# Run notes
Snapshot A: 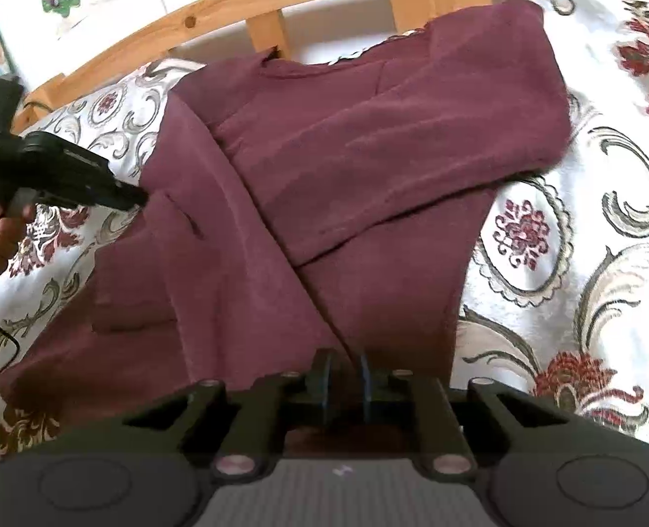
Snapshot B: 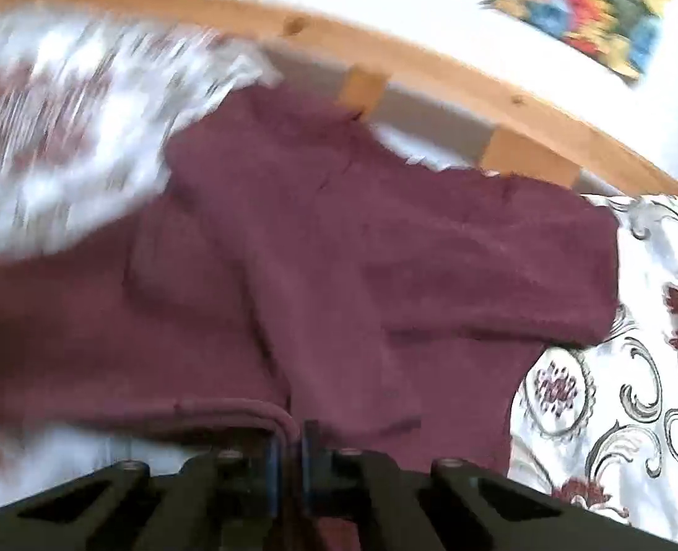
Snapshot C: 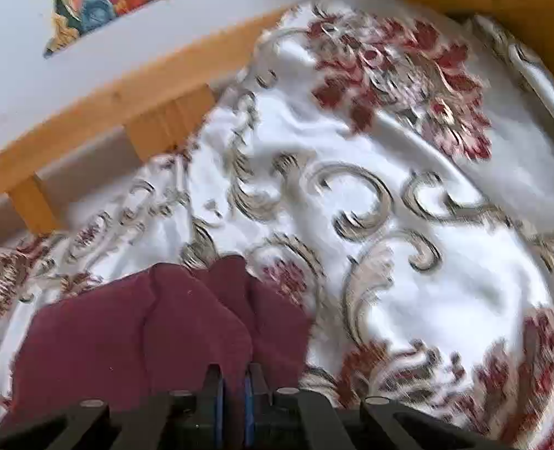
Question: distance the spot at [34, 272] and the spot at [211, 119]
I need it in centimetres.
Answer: 28.1

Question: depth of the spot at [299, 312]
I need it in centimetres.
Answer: 24.3

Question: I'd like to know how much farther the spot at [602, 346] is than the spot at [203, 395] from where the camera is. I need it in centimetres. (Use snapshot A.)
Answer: 4.4

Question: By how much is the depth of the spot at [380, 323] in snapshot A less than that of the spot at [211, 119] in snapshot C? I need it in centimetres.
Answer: 25.7

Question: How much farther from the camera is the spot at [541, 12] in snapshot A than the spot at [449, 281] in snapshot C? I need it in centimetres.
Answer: 3.0

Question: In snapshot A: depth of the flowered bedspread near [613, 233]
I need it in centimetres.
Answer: 14.4

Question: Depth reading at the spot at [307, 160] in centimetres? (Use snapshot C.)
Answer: 29.7

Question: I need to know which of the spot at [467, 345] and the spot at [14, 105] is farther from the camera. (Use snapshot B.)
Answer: spot at [14, 105]

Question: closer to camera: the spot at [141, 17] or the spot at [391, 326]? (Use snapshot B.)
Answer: spot at [391, 326]

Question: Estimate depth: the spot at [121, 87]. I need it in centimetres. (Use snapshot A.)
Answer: 45.8

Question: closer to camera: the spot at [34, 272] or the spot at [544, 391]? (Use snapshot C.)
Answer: spot at [544, 391]

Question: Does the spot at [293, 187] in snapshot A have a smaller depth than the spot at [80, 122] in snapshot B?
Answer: yes

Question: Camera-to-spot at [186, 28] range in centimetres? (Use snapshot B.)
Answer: 55.0

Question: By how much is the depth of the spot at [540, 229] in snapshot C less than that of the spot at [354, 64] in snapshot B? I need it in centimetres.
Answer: 33.5

